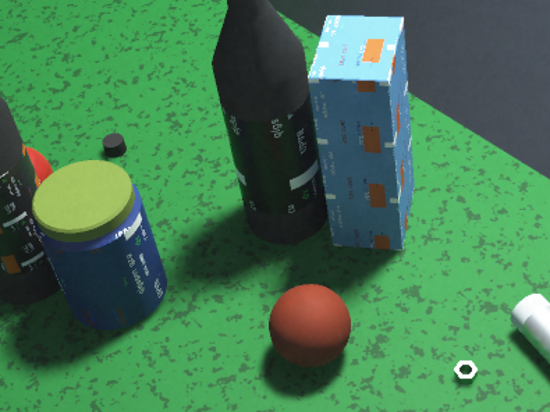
**Determine whether the cap at pixel (114, 145) is positioned at a distance of less than 0.9 metres from the camera. Write 1 for yes and 0 for no.**
0

**Next, the distance between the jar at pixel (99, 244) and the cap at pixel (114, 145). Use m.**
approx 0.244 metres

**what is distance of the jar at pixel (99, 244) to the camera
Use m.**
Somewhere near 0.872 metres.

**distance from camera to point (546, 258)? Use m.**
0.940 metres, roughly.

**How far is the box at pixel (364, 130) from where the picture was taken? Use m.**
About 0.871 metres from the camera.

**Can you tell how far point (9, 198) is from the camera? Use m.**
I'd estimate 0.901 metres.

**Which has the lower depth value, point (439, 352) or point (430, 123)?**
Point (439, 352).

**distance from camera to point (307, 146)? Use m.**
I'd say 0.926 metres.

